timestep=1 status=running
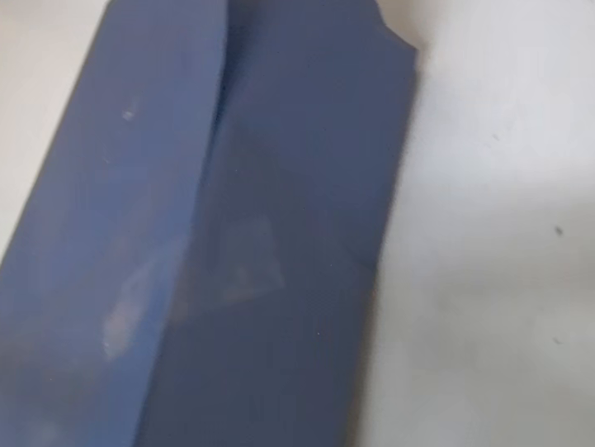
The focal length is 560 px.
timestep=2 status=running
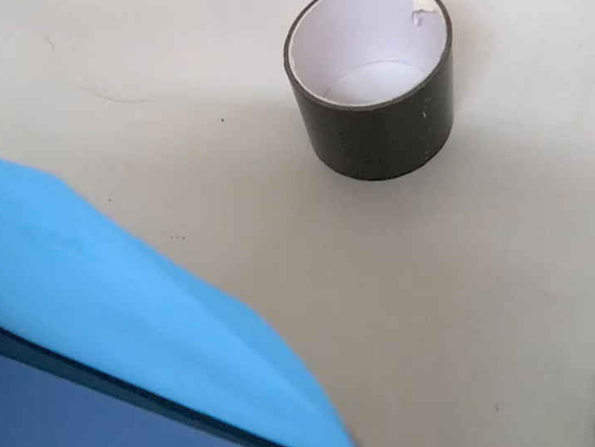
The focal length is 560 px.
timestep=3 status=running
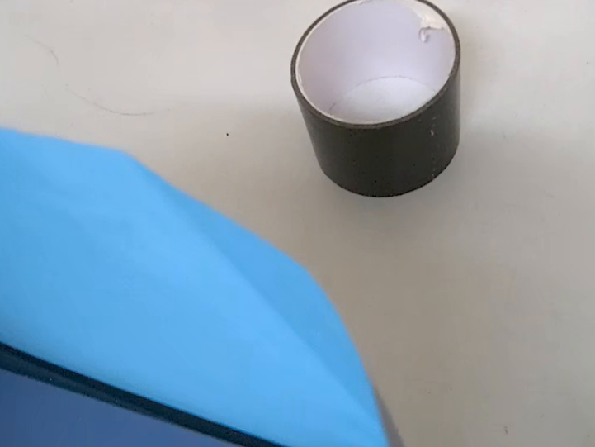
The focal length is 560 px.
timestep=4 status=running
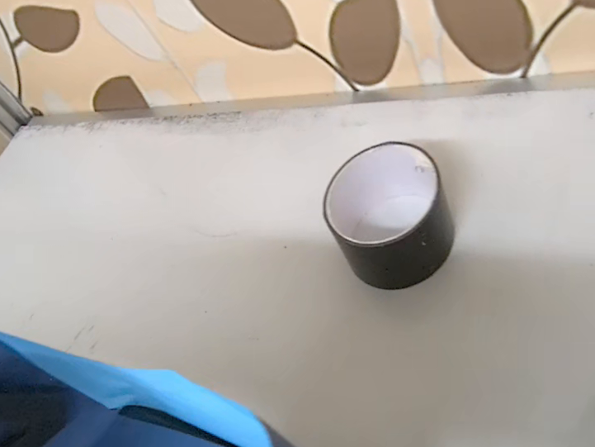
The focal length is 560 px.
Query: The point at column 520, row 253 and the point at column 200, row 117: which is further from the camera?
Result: the point at column 200, row 117
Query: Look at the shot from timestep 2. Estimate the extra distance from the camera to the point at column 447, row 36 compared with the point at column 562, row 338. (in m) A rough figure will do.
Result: 0.04 m
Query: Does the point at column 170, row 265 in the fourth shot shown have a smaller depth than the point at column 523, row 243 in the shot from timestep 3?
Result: no
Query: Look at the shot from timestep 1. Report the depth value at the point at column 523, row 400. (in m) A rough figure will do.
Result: 0.15 m
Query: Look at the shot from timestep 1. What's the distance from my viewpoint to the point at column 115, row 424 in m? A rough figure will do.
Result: 0.14 m
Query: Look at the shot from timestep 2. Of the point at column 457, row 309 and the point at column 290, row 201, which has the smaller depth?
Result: the point at column 457, row 309
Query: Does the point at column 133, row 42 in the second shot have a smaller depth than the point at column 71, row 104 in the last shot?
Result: yes
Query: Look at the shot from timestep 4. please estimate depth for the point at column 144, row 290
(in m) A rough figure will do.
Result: 0.50 m
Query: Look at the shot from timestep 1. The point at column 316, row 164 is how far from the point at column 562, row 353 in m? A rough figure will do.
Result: 0.09 m
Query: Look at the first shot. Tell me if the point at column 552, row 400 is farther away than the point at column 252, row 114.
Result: no
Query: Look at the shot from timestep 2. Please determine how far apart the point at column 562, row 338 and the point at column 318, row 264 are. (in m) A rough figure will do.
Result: 0.12 m
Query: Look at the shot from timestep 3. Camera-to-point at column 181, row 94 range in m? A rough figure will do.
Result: 0.38 m
